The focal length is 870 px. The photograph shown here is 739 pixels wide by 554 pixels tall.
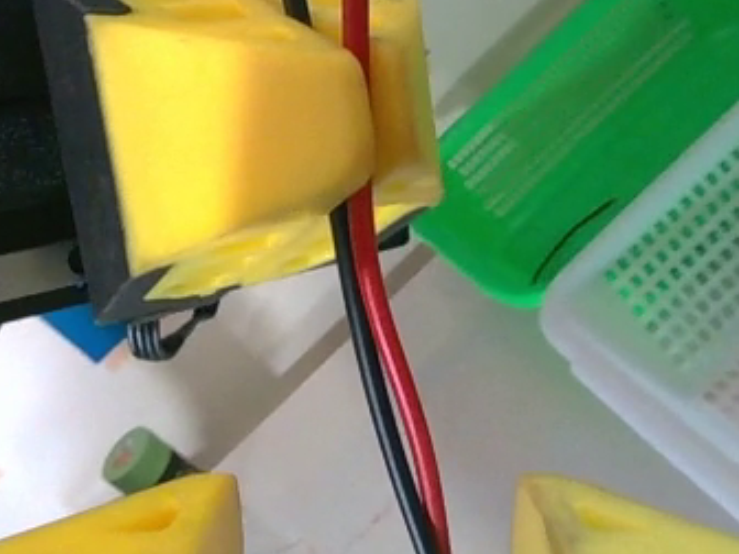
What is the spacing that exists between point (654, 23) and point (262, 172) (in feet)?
2.333

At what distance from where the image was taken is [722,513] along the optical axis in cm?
46.4

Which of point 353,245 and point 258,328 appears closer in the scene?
point 353,245

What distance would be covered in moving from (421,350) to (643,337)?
24.3 centimetres

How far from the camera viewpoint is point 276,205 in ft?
0.338

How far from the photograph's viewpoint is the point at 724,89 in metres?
0.688

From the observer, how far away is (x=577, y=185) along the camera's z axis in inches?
28.62

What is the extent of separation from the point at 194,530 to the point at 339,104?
0.049 metres

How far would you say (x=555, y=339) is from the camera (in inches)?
18.62

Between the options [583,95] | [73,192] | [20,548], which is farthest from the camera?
[583,95]

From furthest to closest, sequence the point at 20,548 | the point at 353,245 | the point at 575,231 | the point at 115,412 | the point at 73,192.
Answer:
the point at 115,412
the point at 575,231
the point at 73,192
the point at 353,245
the point at 20,548

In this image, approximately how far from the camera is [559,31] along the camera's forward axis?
719 mm

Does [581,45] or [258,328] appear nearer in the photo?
[581,45]

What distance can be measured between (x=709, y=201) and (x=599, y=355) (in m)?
0.124

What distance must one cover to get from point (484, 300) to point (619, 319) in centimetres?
21.6

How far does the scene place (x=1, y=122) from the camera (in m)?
0.152

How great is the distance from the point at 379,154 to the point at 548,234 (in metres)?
0.622

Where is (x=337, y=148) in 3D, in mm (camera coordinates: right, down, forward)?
(-4, -15, 101)

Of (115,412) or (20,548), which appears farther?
(115,412)

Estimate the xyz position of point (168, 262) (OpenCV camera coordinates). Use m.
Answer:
(-0.026, -0.002, 0.111)

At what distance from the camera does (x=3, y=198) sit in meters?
0.155

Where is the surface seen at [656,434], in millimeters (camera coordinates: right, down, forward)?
(128, 70, 392)

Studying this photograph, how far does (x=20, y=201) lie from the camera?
0.515ft
